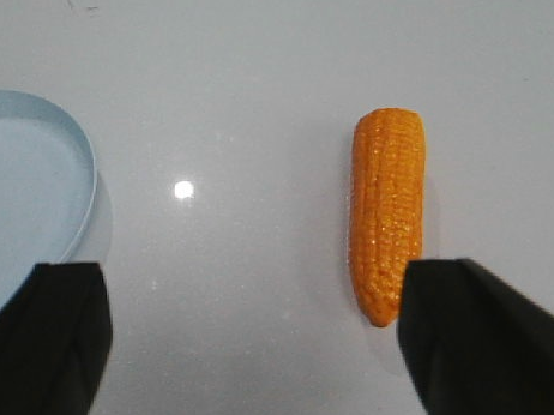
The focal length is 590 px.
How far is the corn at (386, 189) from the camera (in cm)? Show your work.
Real span ≈ 13.1 cm
Opposite edges: (381, 325), (390, 108)
Apparent span = √((390 − 381)² + (325 − 108)²) = 217 px
Depth = focal length × real span ÷ apparent span = 590 × 13.1 ÷ 217 = 35.6 cm
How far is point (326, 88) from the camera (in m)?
0.434
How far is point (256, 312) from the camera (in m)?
0.341
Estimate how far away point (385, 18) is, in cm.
47.2
